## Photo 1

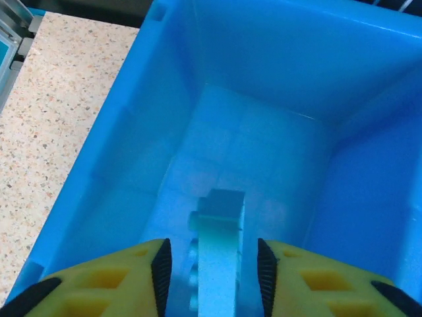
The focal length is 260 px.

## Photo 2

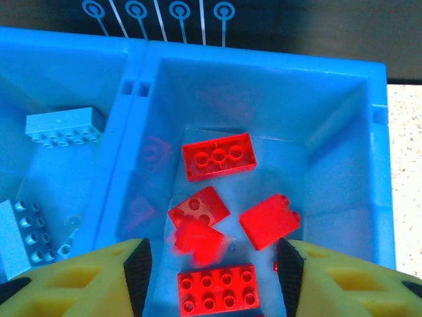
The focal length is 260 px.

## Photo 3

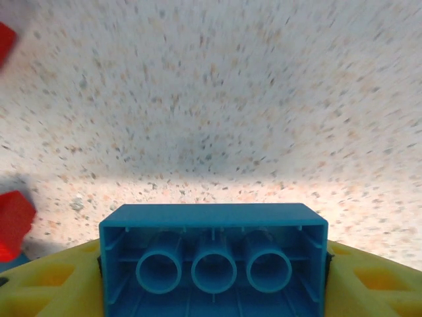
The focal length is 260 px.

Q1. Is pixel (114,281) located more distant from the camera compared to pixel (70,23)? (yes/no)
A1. no

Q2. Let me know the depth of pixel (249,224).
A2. Pixel (249,224) appears at a camera distance of 74 mm.

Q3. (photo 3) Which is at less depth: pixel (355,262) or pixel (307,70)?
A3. Of pixel (355,262) and pixel (307,70), nearest the camera position is pixel (355,262).

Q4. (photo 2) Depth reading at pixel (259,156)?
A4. Pixel (259,156) sits 254 mm from the camera.

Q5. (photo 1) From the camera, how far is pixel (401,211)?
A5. Measured from the camera, pixel (401,211) is 108 mm away.

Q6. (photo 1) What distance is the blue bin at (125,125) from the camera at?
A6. The blue bin at (125,125) lies at roughly 128 mm from the camera.

